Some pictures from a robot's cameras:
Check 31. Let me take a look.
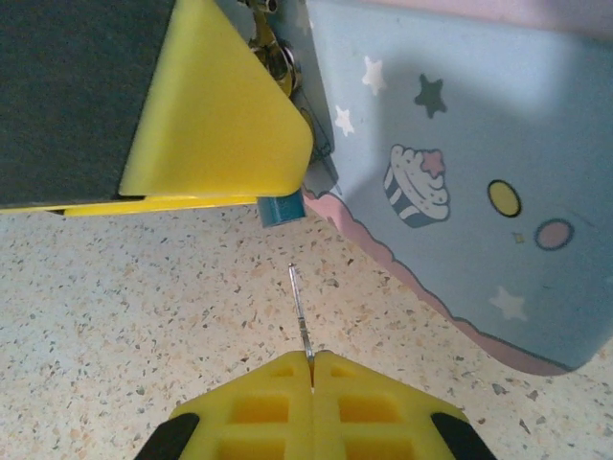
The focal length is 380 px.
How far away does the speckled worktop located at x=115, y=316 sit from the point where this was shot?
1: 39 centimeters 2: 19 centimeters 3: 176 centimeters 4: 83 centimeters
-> 2
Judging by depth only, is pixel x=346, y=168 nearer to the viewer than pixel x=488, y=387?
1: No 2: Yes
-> 2
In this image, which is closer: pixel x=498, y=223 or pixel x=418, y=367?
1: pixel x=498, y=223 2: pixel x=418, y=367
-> 1
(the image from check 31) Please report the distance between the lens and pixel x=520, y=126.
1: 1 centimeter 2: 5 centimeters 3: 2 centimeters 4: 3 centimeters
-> 2
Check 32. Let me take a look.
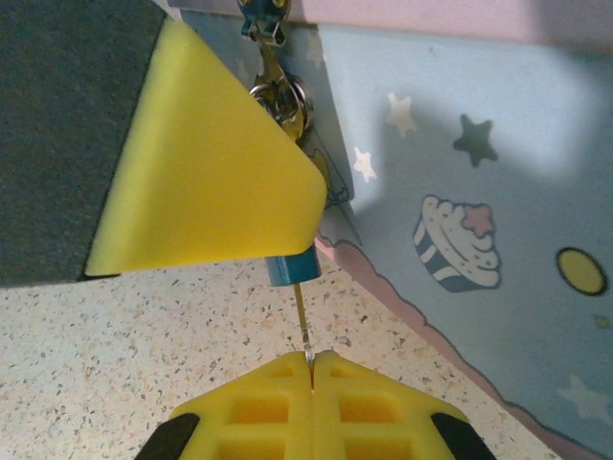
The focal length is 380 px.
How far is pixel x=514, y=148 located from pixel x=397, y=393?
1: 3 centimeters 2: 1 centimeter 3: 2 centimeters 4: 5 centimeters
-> 4
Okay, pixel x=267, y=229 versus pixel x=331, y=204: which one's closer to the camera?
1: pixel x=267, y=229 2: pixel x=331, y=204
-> 1
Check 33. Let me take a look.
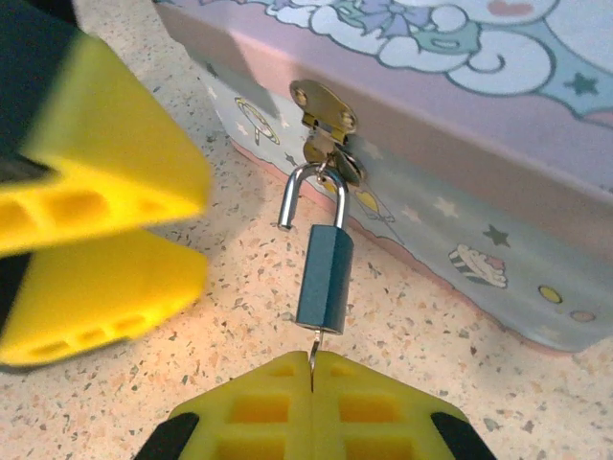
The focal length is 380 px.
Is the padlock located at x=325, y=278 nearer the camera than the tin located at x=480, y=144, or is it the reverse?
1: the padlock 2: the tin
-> 2
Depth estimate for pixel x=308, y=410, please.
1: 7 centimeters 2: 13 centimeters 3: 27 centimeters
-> 1
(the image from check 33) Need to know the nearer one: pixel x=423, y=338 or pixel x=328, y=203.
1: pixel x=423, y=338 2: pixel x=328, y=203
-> 1
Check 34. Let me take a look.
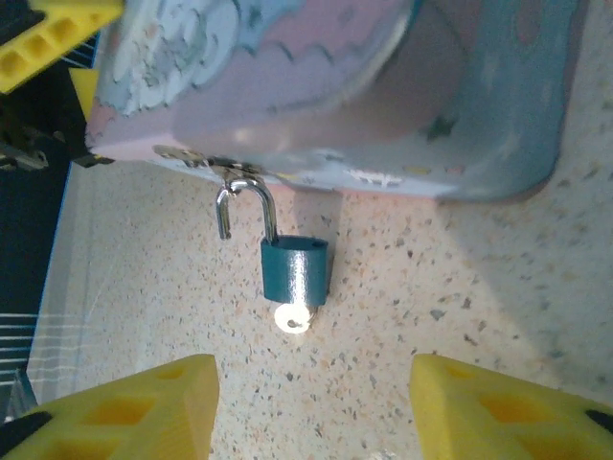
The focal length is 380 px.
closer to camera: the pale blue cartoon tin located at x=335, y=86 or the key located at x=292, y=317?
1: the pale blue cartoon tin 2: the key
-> 1
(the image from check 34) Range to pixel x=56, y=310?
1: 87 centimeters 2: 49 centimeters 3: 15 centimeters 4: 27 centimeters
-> 2
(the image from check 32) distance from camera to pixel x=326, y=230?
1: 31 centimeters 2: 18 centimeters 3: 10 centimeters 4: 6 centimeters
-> 3
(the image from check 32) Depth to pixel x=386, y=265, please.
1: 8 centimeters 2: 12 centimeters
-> 1
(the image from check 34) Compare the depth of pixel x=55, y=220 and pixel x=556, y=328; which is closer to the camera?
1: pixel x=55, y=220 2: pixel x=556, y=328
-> 2
